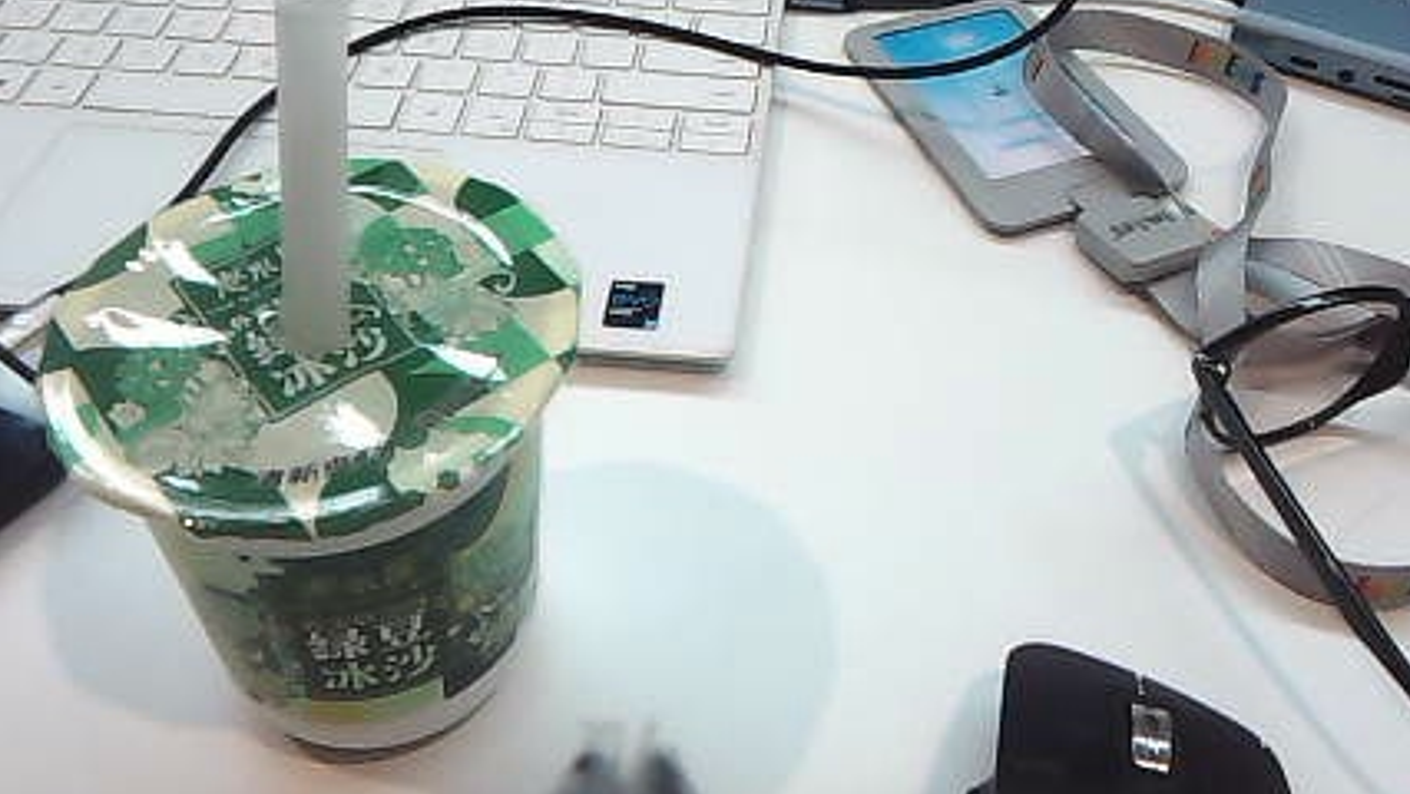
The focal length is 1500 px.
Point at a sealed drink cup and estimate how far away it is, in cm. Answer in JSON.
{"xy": [326, 458], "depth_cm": 23.6}
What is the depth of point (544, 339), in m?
0.257
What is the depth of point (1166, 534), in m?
0.343
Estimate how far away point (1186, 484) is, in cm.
35.4
